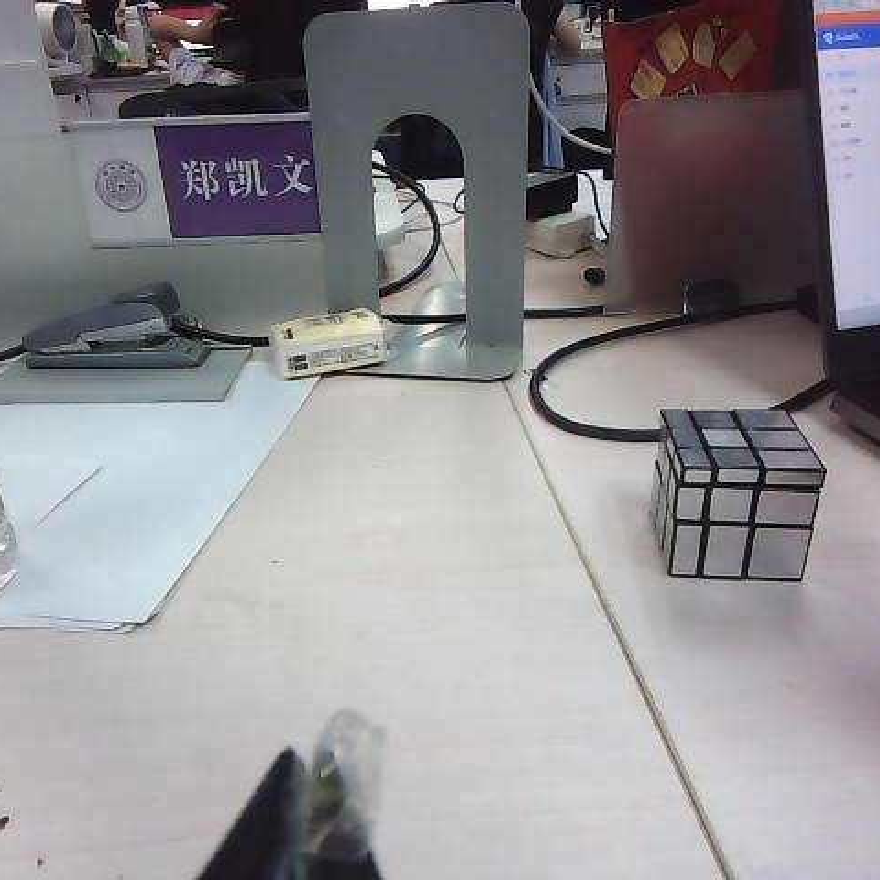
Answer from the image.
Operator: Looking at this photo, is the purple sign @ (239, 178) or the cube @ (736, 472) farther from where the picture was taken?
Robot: The purple sign
